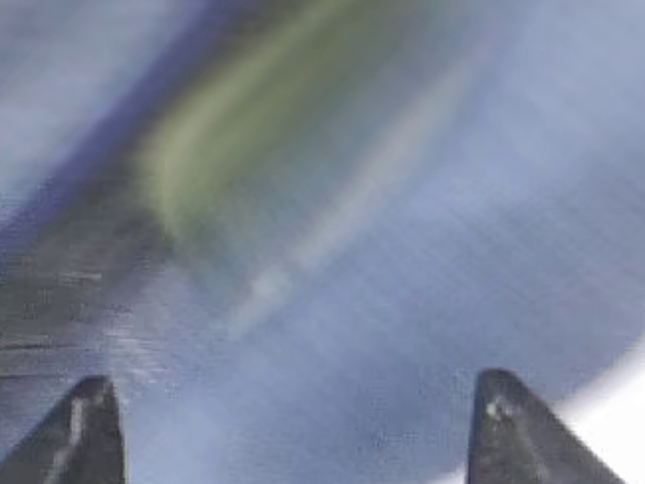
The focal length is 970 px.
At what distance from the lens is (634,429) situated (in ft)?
0.867

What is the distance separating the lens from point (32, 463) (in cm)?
9.4

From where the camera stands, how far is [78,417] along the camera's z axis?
0.103 metres

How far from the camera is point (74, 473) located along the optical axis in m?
0.095

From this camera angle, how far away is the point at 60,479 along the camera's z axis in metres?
0.091
